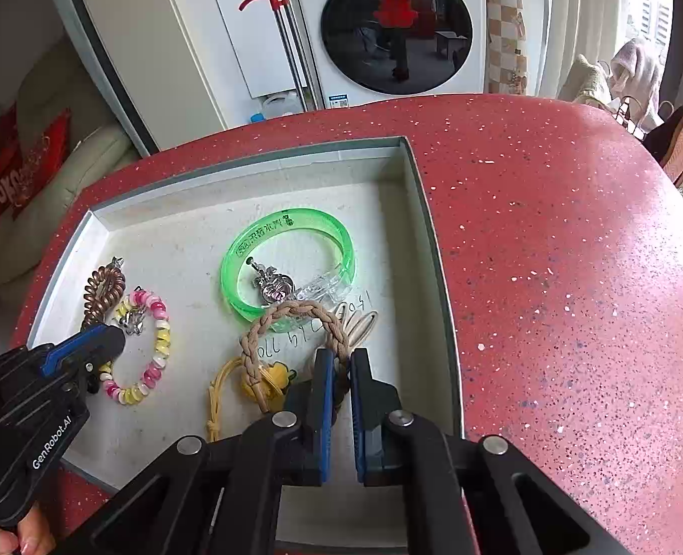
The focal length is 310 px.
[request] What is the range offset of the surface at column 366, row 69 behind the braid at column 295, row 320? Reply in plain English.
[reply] The surface at column 366, row 69 sits 72.9 cm further back.
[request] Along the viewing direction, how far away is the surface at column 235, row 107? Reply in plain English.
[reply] Maybe 86.6 cm.
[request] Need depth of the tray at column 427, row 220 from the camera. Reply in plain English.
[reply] 13.7 cm or so.
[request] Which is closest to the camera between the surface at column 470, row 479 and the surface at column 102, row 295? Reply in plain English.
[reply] The surface at column 470, row 479 is closer to the camera.
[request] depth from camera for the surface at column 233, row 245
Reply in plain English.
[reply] The depth is 17.6 cm.
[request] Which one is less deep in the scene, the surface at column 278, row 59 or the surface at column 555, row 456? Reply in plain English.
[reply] The surface at column 555, row 456 is closer to the camera.
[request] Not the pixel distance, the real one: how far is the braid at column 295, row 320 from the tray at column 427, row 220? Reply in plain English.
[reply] Looks like 8.0 cm.
